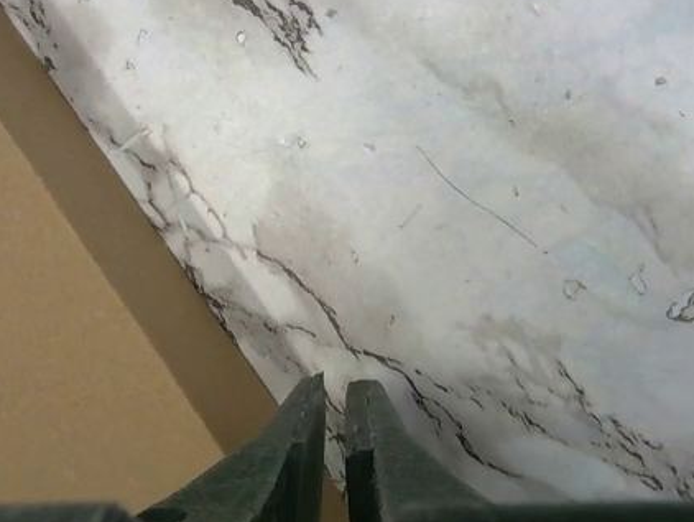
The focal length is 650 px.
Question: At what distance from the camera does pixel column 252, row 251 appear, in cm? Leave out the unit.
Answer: 16.8

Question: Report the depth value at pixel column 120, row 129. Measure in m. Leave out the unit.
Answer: 0.179

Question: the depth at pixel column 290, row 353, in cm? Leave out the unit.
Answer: 16.7

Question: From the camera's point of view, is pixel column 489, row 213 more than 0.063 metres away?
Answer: yep

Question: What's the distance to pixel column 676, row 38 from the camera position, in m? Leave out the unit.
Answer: 0.131

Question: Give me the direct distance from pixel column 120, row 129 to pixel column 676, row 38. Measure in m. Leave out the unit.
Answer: 0.136

